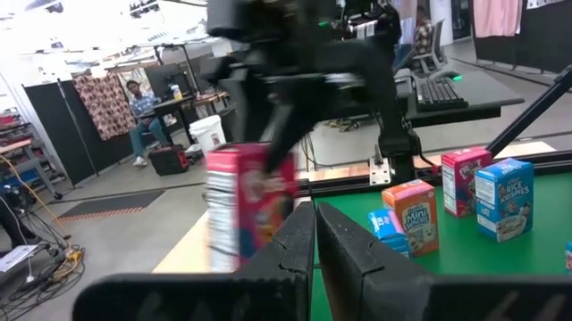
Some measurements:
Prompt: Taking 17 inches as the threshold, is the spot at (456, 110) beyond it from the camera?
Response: yes

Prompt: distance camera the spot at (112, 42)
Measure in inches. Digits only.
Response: 201.5

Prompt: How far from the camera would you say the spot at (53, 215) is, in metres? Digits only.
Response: 3.608

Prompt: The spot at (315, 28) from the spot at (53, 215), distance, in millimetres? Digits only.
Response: 4564

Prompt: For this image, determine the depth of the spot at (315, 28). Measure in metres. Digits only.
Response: 0.244

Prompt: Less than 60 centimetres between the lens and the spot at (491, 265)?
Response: yes

